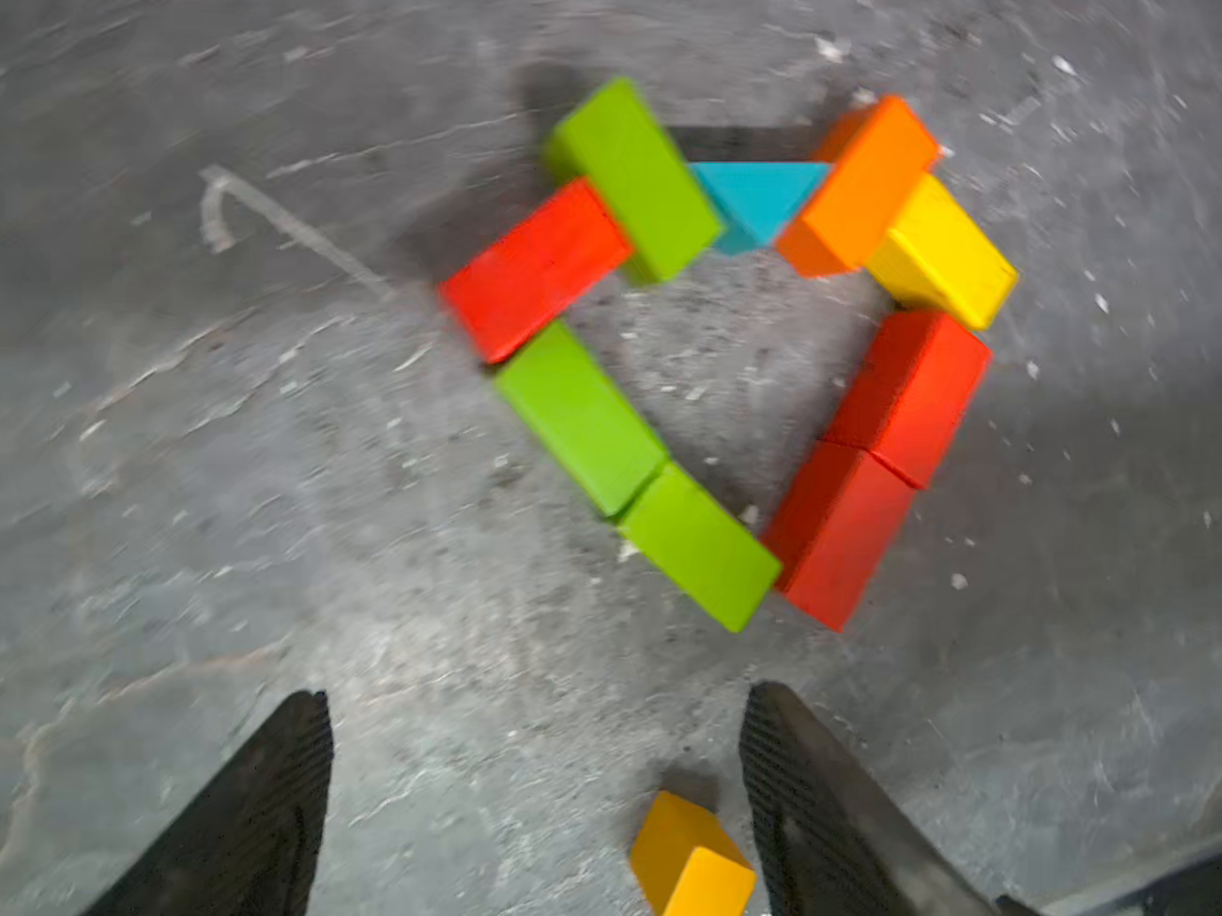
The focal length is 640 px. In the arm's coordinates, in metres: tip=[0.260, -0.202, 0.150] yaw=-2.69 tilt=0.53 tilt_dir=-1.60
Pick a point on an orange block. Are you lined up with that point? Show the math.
Orange block: pixel (878, 147)
Spot straight below the gripper: (437, 523)
Offset right in the image ~ 0.156 m
Offset up in the image ~ 0.128 m
Image right, in the arm's axes = (cos(yaw), sin(yaw)) = (cos(-2.69), sin(-2.69)) = (-0.900, -0.436)
Image up, in the arm's axes = (-sin(yaw), cos(yaw)) = (0.436, -0.900)
Move = offset right * image right + offset up * image up = 0.156 * (-0.900, -0.436) + 0.128 * (0.436, -0.900) = (-0.085, -0.183) m
Goal = tip + move = (0.260, -0.202) + (-0.085, -0.183) = (0.175, -0.385) m
Distance to move = sqrt((-0.085)**2 + (-0.183)**2) = 0.202 m
Lined up (within 0.02 m)? 0.202 >= 0.02, so no
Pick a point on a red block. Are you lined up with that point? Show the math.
Red block: pixel (561, 249)
Spot straight below the gripper: (437, 523)
Offset right in the image ~ 0.036 m
Offset up in the image ~ 0.087 m
Image right, in the arm's axes = (cos(yaw), sin(yaw)) = (cos(-2.69), sin(-2.69)) = (-0.900, -0.436)
Image up, in the arm's axes = (-sin(yaw), cos(yaw)) = (0.436, -0.900)
Move = offset right * image right + offset up * image up = 0.036 * (-0.900, -0.436) + 0.087 * (0.436, -0.900) = (0.006, -0.094) m
Goal = tip + move = (0.260, -0.202) + (0.006, -0.094) = (0.266, -0.296) m
Distance to move = sqrt(0.006**2 + (-0.094)**2) = 0.094 m
Lined up (within 0.02 m)? 0.094 >= 0.02, so no
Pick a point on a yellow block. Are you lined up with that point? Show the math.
Yellow block: pixel (935, 262)
Spot straight below the gripper: (437, 523)
Offset right in the image ~ 0.185 m
Offset up in the image ~ 0.089 m
Image right, in the arm's axes = (cos(yaw), sin(yaw)) = (cos(-2.69), sin(-2.69)) = (-0.900, -0.436)
Image up, in the arm's axes = (-sin(yaw), cos(yaw)) = (0.436, -0.900)
Move = offset right * image right + offset up * image up = 0.185 * (-0.900, -0.436) + 0.089 * (0.436, -0.900) = (-0.128, -0.161) m
Goal = tip + move = (0.260, -0.202) + (-0.128, -0.161) = (0.132, -0.363) m
Distance to move = sqrt((-0.128)**2 + (-0.161)**2) = 0.206 m
Lined up (within 0.02 m)? 0.206 >= 0.02, so no
